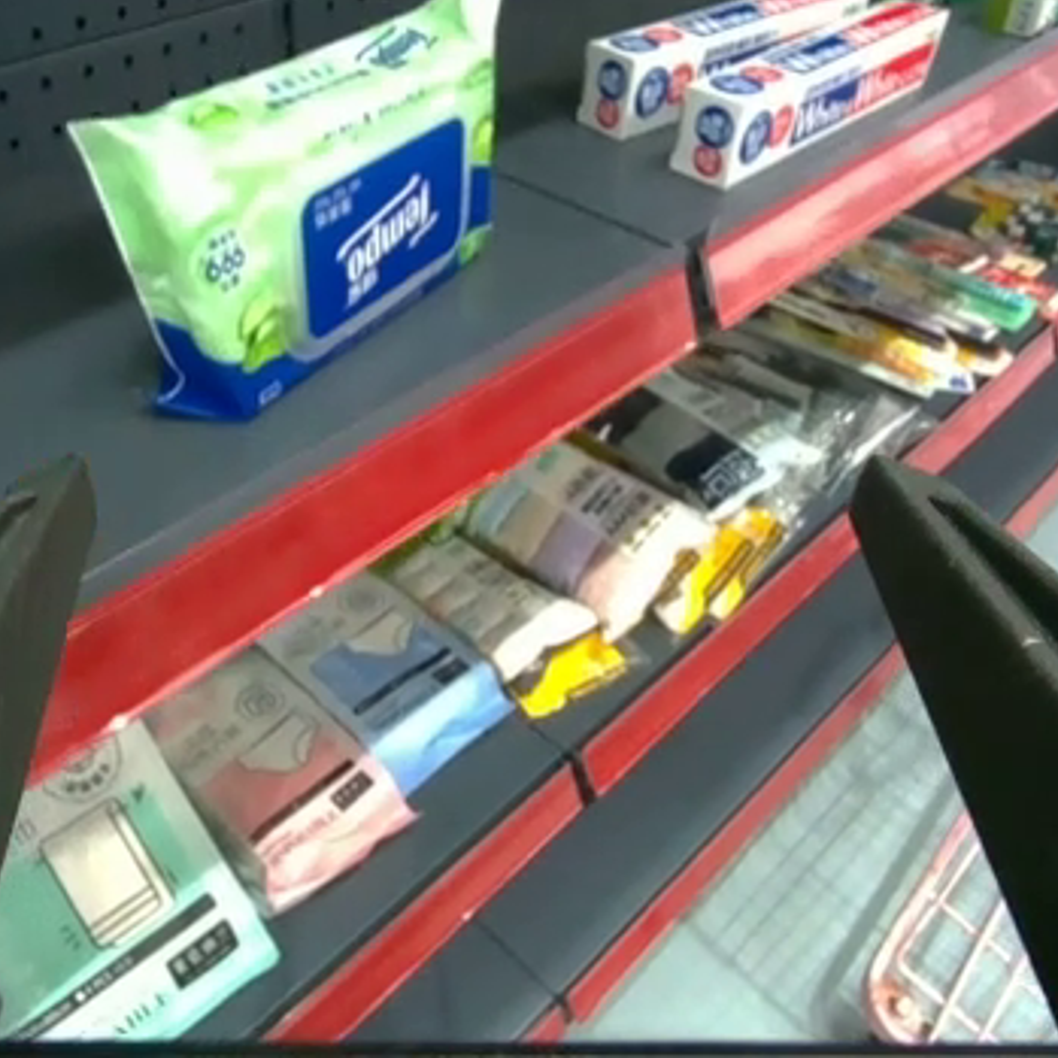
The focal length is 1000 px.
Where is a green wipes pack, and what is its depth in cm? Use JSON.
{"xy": [295, 183], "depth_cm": 33.0}
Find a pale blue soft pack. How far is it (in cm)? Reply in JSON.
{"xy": [401, 680], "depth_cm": 75.6}
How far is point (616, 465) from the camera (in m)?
0.87
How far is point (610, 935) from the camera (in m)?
1.06
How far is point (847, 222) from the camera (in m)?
0.53
